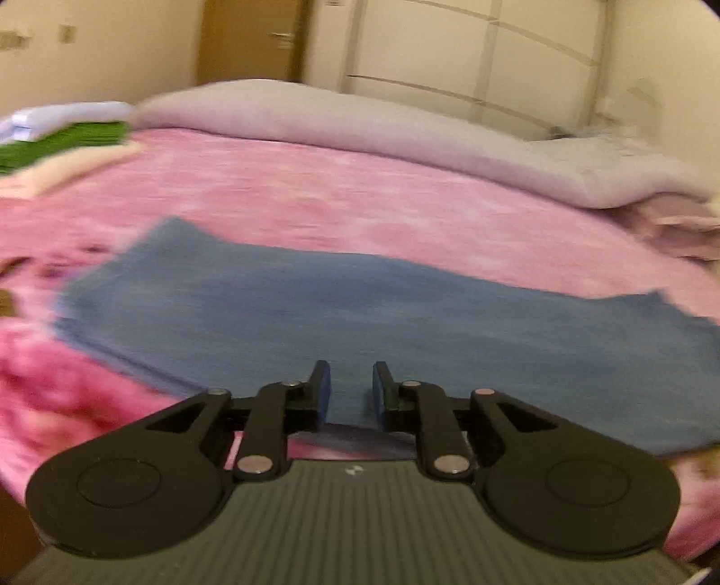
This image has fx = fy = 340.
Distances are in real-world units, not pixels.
how far the point at [370, 74] from the point at [316, 222]
Answer in a sentence.

distance from the point at [370, 74] to the point at [316, 222] is roughly 1.943 m

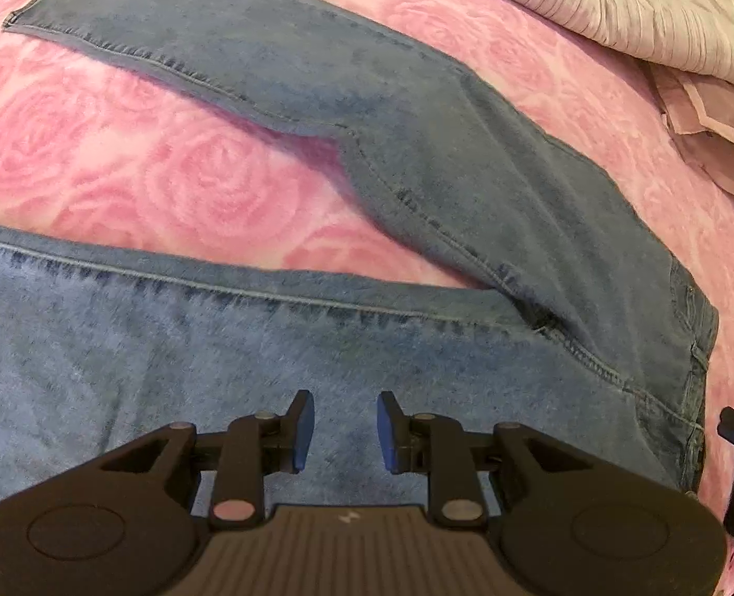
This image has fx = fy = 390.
how far the point at [293, 272] from the point at [518, 101]
Answer in a sentence.

distance from the point at [293, 272] to the point at [518, 101] is roughly 0.304 m

